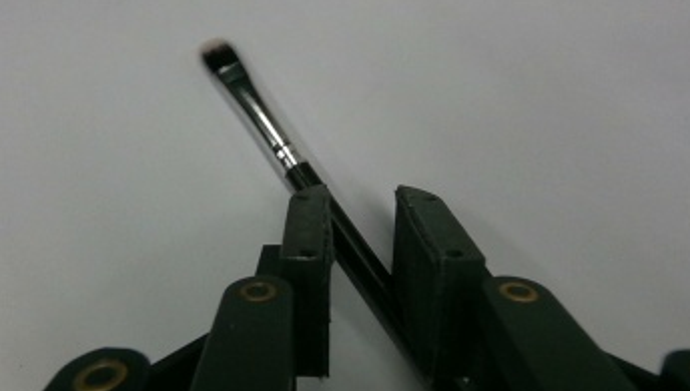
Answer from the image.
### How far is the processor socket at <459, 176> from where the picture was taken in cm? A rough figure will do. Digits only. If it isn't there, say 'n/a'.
n/a

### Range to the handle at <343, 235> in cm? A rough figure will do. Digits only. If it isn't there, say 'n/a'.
10

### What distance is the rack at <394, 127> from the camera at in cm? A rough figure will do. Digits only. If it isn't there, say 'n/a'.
n/a

